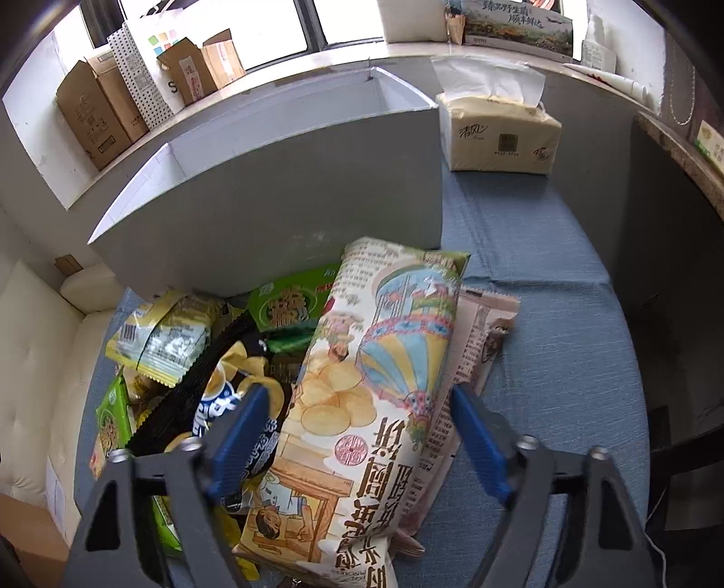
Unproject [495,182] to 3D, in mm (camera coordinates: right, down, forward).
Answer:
(154, -146, 257)

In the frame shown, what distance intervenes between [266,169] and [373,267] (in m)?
0.089

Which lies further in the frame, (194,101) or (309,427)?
(194,101)

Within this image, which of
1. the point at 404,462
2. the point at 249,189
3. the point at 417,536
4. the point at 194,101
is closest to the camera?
the point at 404,462

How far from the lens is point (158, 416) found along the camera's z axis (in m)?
0.113

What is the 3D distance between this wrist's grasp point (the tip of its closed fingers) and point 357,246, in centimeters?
7.3

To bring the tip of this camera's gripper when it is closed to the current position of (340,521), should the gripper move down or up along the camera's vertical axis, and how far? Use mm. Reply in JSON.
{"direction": "down", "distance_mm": 32}

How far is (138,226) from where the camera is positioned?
0.150 m

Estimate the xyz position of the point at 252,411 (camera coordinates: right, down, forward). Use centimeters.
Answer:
(-3.8, 3.6, 9.2)

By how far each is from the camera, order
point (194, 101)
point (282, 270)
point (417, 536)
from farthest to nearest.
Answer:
point (194, 101) → point (282, 270) → point (417, 536)

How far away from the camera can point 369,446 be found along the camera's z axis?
8.9 centimetres

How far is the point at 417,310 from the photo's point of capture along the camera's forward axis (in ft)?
0.389

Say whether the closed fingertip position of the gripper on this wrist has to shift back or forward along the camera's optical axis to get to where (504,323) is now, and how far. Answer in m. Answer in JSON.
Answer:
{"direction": "forward", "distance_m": 0.035}

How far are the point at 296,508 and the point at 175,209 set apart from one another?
185 mm

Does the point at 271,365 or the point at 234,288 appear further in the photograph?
the point at 234,288

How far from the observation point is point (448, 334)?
0.383 ft

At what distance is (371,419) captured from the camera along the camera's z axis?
0.310 ft

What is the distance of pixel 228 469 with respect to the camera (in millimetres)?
67

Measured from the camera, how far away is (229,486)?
0.064 meters

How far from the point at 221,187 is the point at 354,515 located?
0.182 m

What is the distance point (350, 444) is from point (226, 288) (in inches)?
7.46

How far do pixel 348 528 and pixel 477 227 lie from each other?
0.241 meters

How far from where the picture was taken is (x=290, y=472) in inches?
3.31

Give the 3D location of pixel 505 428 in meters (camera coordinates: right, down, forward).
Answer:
(0.049, 0.038, 0.076)

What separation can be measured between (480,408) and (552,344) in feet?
0.380

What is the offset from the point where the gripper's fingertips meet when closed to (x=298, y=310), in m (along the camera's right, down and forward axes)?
(-0.041, -0.038, 0.059)
